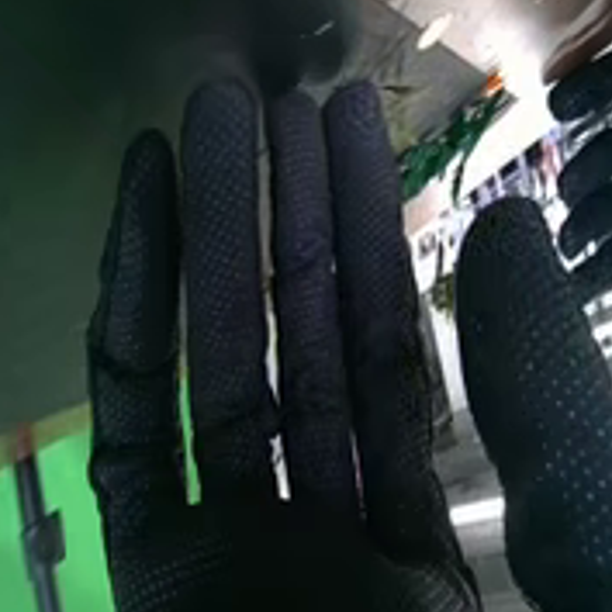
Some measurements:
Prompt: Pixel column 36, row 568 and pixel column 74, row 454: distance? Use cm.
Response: 87 cm

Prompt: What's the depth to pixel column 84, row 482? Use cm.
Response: 113 cm

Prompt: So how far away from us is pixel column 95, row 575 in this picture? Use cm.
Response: 111 cm

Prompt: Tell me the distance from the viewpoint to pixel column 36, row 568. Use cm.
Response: 38 cm

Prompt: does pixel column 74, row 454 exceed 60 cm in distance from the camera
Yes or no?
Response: Yes

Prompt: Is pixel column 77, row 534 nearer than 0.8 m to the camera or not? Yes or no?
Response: No

